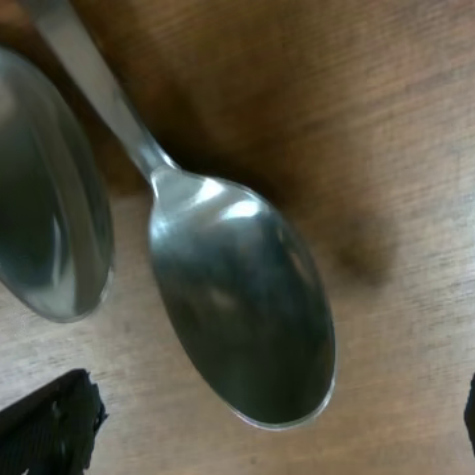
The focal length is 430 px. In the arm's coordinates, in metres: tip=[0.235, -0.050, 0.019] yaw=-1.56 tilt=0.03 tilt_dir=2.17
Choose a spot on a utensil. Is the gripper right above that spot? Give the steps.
Utensil: at (32, 206)
Where the gripper would land: (278, 366)
Offset right in the image ≈ -0.053 m
Offset up in the image ≈ 0.039 m
Image right, in the arm's axes = (cos(yaw), sin(yaw)) = (cos(-1.56), sin(-1.56)) = (0.011, -1.000)
Image up, in the arm's axes = (-sin(yaw), cos(yaw)) = (1.000, 0.011)
Move = offset right × image right + offset up × image up = -0.053 × (0.011, -1.000) + 0.039 × (1.000, 0.011) = (0.038, 0.053) m
Goal = tip + move = (0.235, -0.050) + (0.038, 0.053) = (0.273, 0.003) m
Length of the move = √(0.038² + 0.053²) = 0.065 m
Lined up (within 0.02 m)? 0.065 ≥ 0.02, so no
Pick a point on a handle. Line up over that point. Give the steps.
Handle: at (61, 28)
Where the gripper would land: (278, 366)
Offset right in the image ≈ -0.048 m
Offset up in the image ≈ 0.073 m
Image right, in the arm's axes = (cos(yaw), sin(yaw)) = (cos(-1.56), sin(-1.56)) = (0.011, -1.000)
Image up, in the arm's axes = (-sin(yaw), cos(yaw)) = (1.000, 0.011)
Move = offset right × image right + offset up × image up = -0.048 × (0.011, -1.000) + 0.073 × (1.000, 0.011) = (0.072, 0.049) m
Goal = tip + move = (0.235, -0.050) + (0.072, 0.049) = (0.307, -0.001) m
Length of the move = √(0.072² + 0.049²) = 0.087 m
Lined up before the move (within 0.02 m)? 0.087 ≥ 0.02, so no
